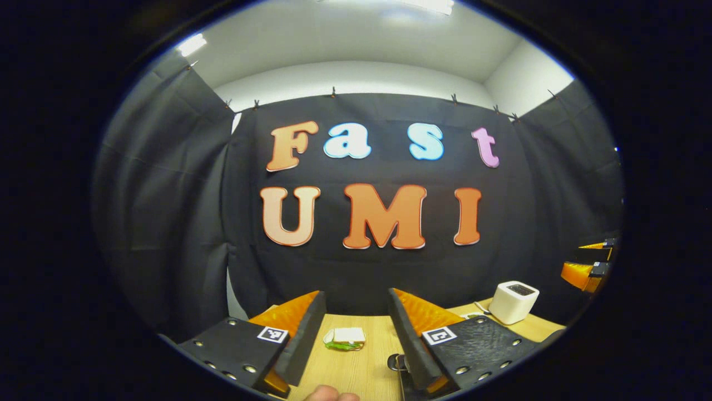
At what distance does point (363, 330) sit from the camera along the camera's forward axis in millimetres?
506

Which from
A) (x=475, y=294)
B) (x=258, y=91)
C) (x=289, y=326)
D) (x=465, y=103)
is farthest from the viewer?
(x=258, y=91)

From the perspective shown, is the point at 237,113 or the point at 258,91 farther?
the point at 258,91

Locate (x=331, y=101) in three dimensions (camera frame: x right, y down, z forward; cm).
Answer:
(-14.3, -69.9, 89.3)

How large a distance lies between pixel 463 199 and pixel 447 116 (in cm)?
58.1

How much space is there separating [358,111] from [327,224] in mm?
702

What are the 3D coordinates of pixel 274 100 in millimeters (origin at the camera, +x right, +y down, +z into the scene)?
(-647, -937, 1084)

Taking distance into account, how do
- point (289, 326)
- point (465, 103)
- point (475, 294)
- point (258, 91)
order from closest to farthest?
1. point (289, 326)
2. point (475, 294)
3. point (465, 103)
4. point (258, 91)

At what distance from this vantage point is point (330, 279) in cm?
75.7

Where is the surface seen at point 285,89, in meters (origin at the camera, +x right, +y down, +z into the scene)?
(-0.588, -1.087, 1.117)

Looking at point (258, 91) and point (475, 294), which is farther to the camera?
point (258, 91)

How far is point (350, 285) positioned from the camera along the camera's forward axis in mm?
745

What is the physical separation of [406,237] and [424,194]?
0.742 ft

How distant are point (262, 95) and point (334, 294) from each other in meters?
1.78

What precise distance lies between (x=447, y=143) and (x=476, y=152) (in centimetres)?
16.7

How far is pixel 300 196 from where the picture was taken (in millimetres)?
783

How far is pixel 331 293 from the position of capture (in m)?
0.75

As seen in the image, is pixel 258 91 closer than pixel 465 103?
No

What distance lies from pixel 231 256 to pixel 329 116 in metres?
1.01

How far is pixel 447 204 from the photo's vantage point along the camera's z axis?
719 mm

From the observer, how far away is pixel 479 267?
0.63 metres

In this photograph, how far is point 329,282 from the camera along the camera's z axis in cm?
75.6

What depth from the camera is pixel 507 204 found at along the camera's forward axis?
630 millimetres
